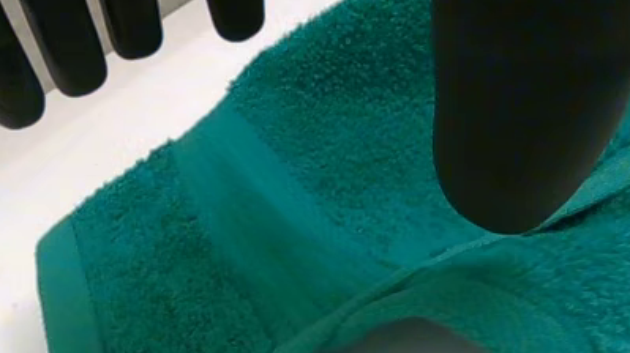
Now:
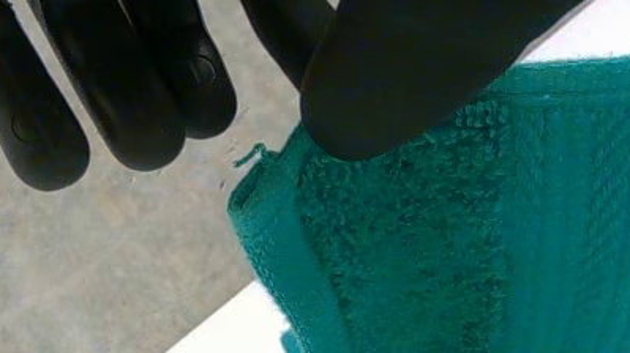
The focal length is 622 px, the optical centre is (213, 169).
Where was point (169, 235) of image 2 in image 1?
out of view
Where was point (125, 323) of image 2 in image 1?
out of view
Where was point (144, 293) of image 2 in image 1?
out of view
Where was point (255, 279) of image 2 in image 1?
out of view
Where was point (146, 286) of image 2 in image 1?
out of view
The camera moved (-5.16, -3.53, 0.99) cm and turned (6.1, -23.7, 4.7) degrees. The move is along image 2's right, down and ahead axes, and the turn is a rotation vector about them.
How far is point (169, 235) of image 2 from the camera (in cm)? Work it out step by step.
Match in image 1: out of view, so can't triangulate
Depth: about 64.5 cm
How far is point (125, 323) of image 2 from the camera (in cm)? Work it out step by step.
Match in image 1: out of view, so can't triangulate
Depth: about 64.6 cm
